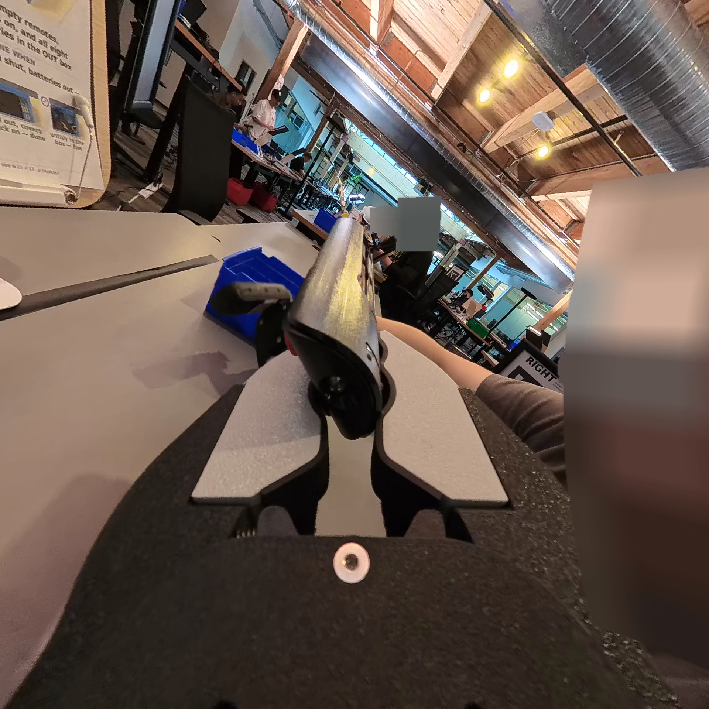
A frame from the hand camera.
If you measured from the camera, would the spot at (156, 198) or the spot at (133, 137) be closer?
The spot at (156, 198)
Tell me the distance from the camera to the spot at (439, 358).
Approx. 567 mm
between the spot at (337, 526) and the spot at (56, 539) which is further from camera
The spot at (337, 526)
Based on this photo, what's the distance between the spot at (439, 358) and the spot at (56, 539)?
Approx. 531 mm
What distance separates the spot at (17, 210) from the camera?
Approx. 421 mm
depth from camera for the spot at (201, 339)
Approx. 464 mm
